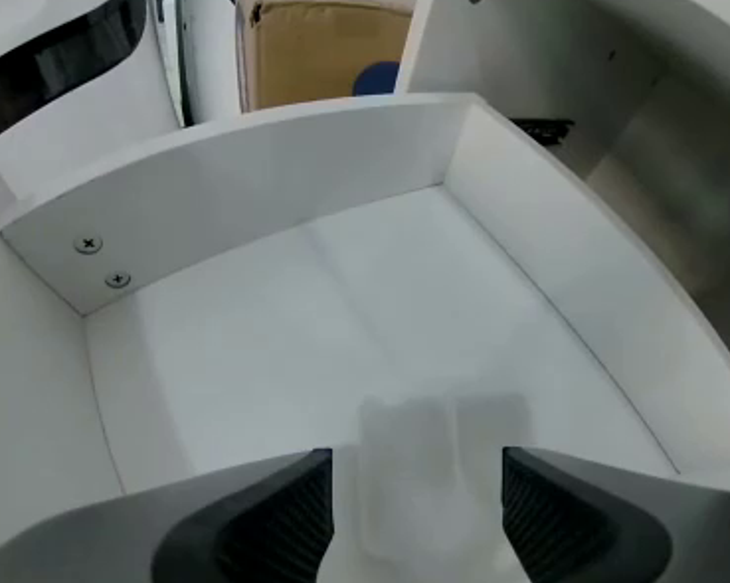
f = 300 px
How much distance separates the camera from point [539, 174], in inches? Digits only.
6.6

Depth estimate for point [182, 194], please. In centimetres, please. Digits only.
14.5

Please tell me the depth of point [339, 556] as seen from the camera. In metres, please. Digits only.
0.110

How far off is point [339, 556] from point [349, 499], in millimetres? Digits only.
28

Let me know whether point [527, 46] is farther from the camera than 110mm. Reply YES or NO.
YES

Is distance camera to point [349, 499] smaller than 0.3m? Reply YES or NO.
YES

